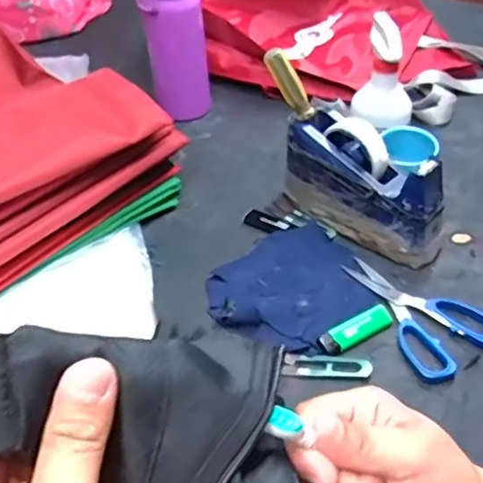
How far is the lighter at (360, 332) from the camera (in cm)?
60.2
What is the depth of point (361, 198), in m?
0.659
